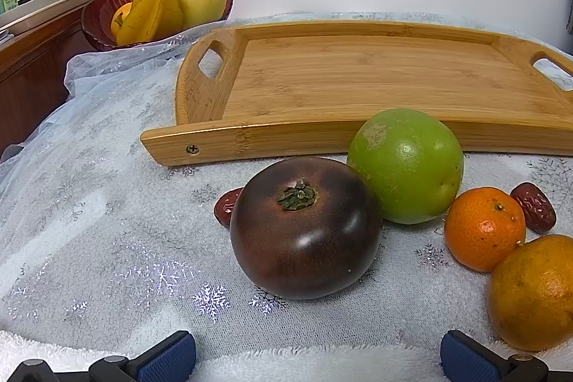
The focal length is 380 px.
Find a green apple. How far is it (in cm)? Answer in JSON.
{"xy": [407, 156], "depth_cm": 16.3}
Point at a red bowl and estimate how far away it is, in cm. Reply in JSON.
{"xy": [96, 17], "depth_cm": 38.4}
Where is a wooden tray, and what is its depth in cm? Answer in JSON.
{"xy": [292, 88], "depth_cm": 28.2}
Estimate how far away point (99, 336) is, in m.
0.154
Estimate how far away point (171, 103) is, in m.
0.285
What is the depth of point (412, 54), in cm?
34.3
